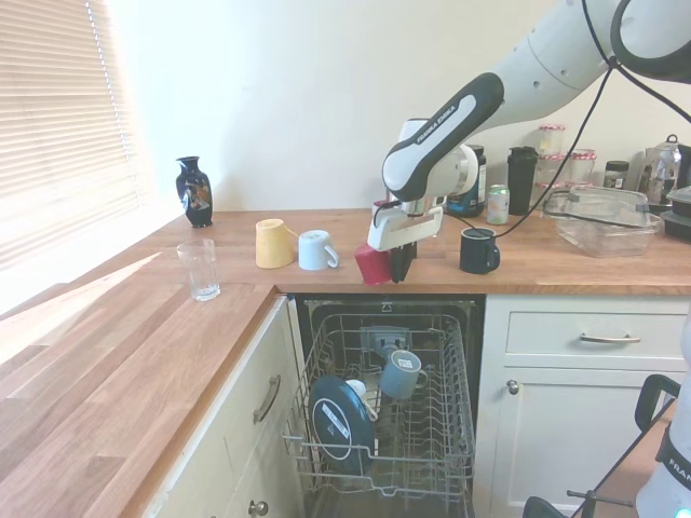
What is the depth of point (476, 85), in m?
0.596
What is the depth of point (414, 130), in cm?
80.1
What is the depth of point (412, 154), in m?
0.692
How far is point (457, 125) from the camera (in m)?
0.624
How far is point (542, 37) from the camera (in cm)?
54.2
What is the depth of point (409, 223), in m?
0.894
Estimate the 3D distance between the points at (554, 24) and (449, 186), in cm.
28.2
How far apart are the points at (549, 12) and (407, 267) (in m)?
0.541
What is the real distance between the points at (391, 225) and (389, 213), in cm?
2.4
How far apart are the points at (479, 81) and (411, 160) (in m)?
0.153
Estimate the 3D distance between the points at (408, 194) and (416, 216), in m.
0.161
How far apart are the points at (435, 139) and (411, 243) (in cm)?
31.3
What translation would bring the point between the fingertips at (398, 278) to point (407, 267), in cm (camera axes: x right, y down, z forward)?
1.8, -2.7, -1.3
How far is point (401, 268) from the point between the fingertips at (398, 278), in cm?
3.8
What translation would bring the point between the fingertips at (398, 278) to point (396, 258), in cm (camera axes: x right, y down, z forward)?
-1.0, -4.6, -4.0
